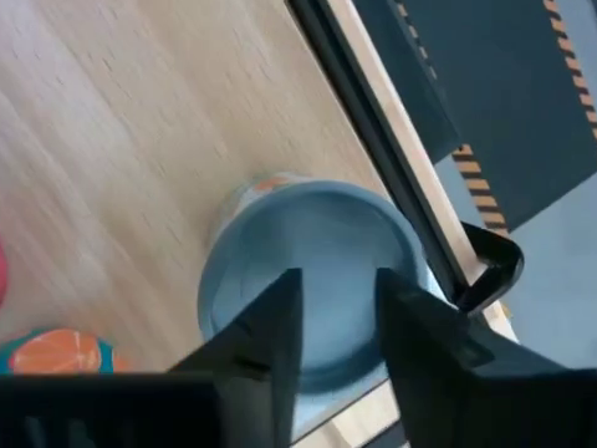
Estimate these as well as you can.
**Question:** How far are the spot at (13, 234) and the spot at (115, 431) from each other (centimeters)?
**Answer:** 14.8 cm.

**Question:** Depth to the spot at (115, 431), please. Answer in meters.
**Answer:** 0.036 m.

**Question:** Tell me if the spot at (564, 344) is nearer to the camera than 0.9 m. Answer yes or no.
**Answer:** No.

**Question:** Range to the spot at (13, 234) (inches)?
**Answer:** 6.0 in.

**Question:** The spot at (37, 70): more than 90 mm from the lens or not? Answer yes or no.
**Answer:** Yes.

